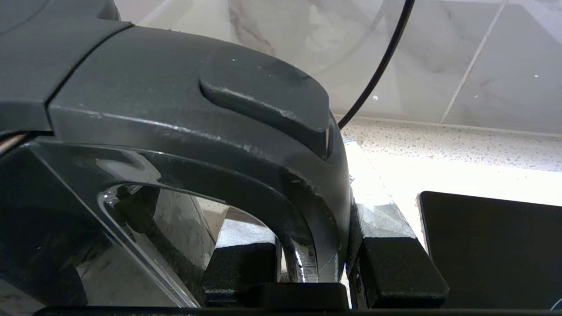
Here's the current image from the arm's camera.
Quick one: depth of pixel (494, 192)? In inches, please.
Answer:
Its depth is about 12.5 in.
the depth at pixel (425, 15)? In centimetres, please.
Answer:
It's 23.2 cm away.
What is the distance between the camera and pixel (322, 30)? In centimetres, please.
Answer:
Around 25.3 cm.
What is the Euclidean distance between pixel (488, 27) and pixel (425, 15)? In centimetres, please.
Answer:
About 5.3 cm, straight-line.
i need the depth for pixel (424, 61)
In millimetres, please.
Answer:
261 mm or so.
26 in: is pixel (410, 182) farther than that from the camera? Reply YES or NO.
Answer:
NO
